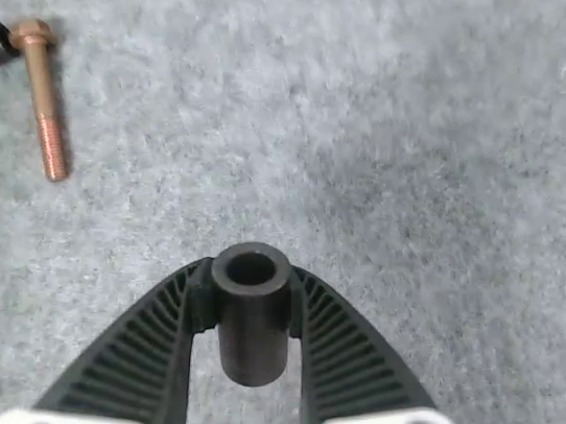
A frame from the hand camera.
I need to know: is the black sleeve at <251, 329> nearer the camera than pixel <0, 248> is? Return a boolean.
true
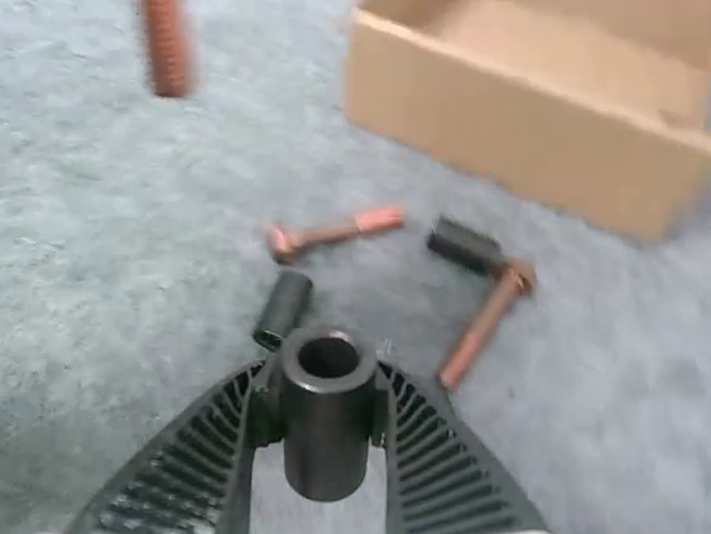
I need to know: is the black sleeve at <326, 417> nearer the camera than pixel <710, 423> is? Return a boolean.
true
